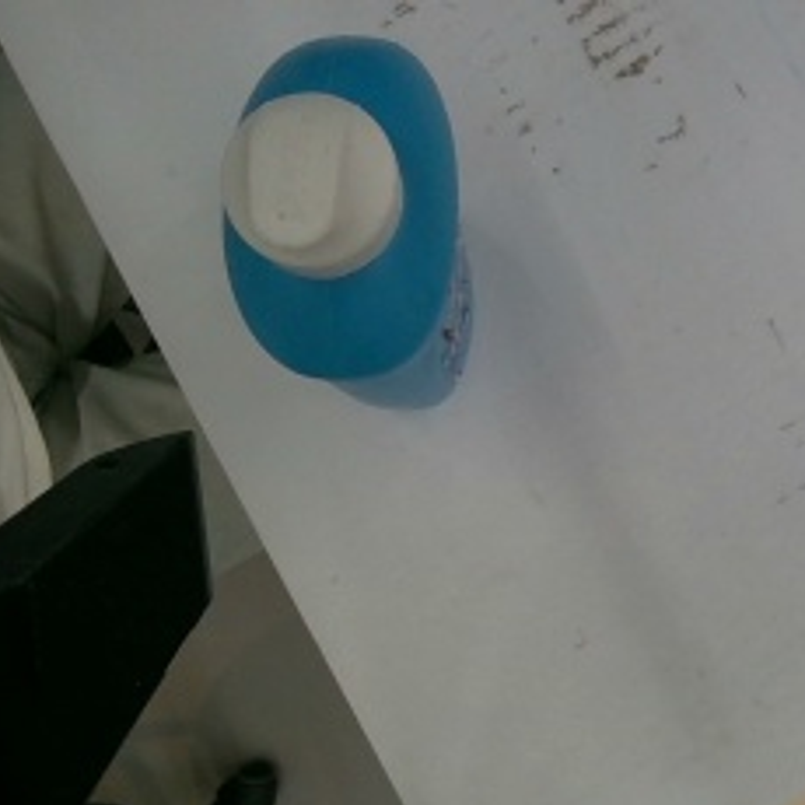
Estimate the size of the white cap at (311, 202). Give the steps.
Physical size: about 3.2 cm
Edges: (311, 96), (311, 274)
Apparent size = 274 - 96 = 178 px
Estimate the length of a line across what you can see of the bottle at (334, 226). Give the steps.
Physical size: about 5.0 cm
Edges: (224, 240), (456, 212)
Apparent size = sqrt((456 - 224)^2 + (240 - 212)^2) = 234 px
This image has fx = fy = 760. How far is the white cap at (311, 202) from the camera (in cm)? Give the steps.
Depth = focal length * physical size / apparent size = 760 * 3.2 / 178 = 13.7 cm
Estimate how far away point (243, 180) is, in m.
0.13
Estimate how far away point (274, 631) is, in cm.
99.5
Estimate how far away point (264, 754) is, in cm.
99.7
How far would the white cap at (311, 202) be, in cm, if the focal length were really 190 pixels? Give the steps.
Depth = focal length * physical size / apparent size = 190 * 3.2 / 178 = 3.4 cm
